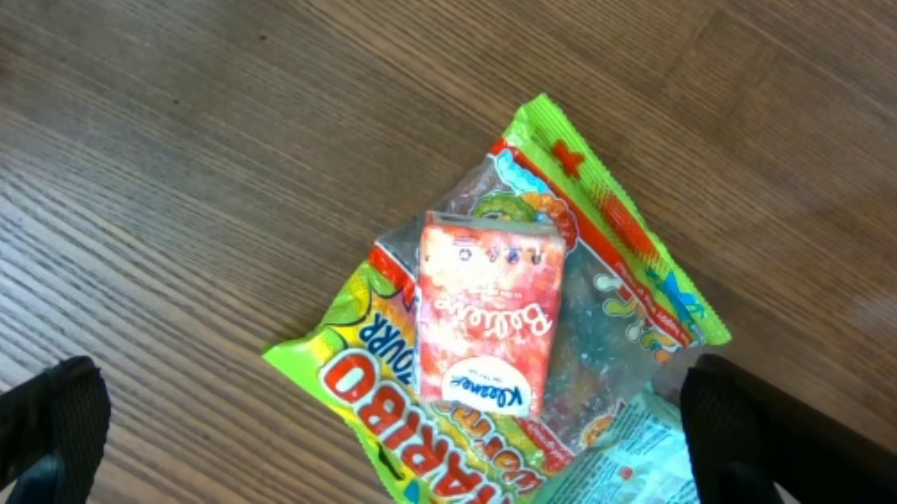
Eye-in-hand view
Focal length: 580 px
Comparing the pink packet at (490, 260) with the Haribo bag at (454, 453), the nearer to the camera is the pink packet.
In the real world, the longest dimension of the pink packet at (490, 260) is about 0.073 m.
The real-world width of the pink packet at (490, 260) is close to 0.051 m.
